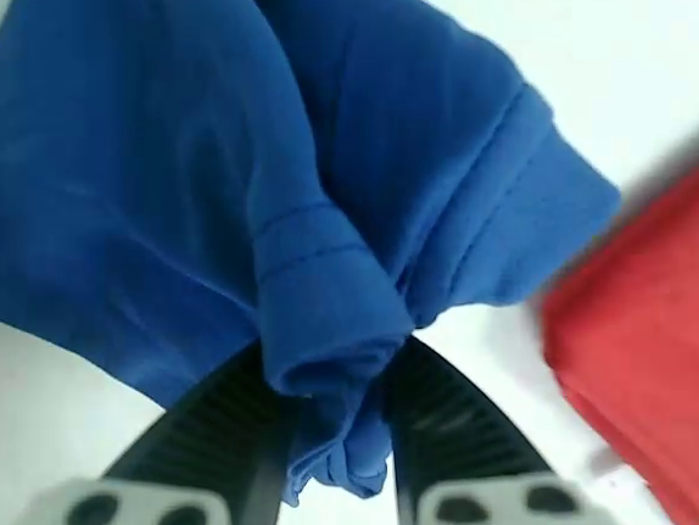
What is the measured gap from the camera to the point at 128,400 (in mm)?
222

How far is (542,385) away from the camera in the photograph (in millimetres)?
218

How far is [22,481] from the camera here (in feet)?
0.768

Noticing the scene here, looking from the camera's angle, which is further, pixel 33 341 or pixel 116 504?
pixel 33 341

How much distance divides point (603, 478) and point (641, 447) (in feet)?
0.105

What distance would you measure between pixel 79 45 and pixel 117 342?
0.099 m

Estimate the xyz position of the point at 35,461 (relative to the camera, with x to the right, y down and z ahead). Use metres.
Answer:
(-0.128, 0.081, 0.231)

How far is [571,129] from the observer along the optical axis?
0.187m

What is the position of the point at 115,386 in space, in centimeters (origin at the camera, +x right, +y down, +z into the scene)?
(-9.1, 4.8, 22.0)

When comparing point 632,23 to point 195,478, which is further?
point 632,23

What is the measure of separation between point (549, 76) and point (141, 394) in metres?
0.192

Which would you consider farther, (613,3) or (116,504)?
(613,3)

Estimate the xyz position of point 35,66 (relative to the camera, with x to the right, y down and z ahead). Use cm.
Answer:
(-9.6, -6.0, 17.1)

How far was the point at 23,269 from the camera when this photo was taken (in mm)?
193

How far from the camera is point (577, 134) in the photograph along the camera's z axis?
18.7 centimetres

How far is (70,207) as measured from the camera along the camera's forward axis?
185 millimetres

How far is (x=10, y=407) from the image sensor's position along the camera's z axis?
22.3cm

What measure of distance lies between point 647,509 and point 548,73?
191 millimetres

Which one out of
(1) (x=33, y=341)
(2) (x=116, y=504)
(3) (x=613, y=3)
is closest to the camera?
(2) (x=116, y=504)

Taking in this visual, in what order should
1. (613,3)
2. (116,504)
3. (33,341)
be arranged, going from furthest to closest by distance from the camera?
(33,341)
(613,3)
(116,504)

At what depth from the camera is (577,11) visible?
0.174 metres

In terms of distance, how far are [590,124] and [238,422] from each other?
15.5 centimetres

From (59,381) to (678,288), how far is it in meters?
0.228
